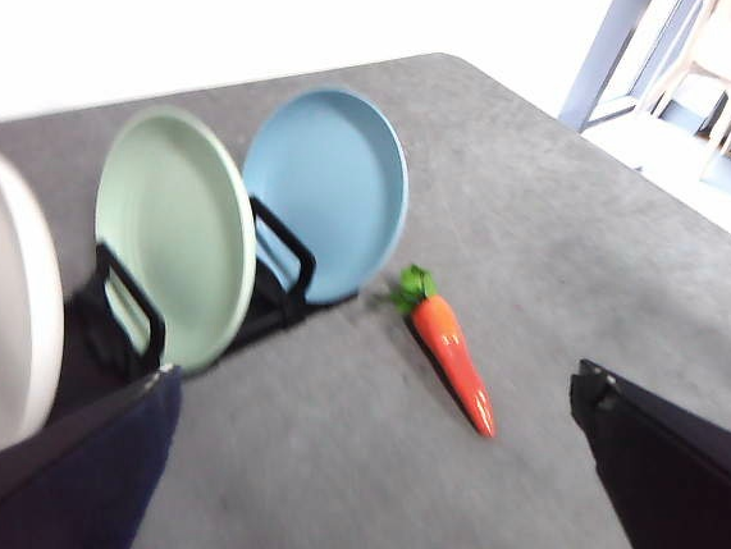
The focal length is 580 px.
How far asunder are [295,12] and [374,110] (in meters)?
0.43

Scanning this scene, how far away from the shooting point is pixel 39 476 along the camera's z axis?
86mm

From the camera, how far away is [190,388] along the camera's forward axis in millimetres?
490

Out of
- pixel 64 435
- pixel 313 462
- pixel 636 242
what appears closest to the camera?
pixel 64 435

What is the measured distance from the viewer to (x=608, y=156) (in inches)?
37.57

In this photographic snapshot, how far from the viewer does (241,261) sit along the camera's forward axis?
1.392 ft

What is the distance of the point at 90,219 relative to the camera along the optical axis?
23.75 inches

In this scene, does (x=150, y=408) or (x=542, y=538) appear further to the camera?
(x=542, y=538)

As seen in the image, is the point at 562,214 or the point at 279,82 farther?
the point at 279,82

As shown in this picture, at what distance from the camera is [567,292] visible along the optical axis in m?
0.68

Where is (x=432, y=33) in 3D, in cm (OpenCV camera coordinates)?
(12.7, -45.8, 109.8)

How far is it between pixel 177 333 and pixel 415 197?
0.38 m

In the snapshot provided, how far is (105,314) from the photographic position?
1.619 ft

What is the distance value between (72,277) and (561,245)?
564 mm

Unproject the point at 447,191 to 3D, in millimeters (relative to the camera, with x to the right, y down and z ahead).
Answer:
(111, -113, 781)

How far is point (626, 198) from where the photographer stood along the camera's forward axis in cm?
86.7

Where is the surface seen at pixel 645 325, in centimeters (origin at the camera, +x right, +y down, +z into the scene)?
(32.5, 5.9, 67.0)

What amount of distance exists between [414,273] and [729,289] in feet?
1.51

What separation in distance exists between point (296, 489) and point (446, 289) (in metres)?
0.28

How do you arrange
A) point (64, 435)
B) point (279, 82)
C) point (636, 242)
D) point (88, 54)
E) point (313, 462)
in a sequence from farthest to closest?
point (279, 82), point (636, 242), point (88, 54), point (313, 462), point (64, 435)

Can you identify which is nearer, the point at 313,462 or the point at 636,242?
the point at 313,462

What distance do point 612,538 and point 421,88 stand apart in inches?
29.15

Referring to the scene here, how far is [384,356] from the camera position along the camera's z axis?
21.89 inches
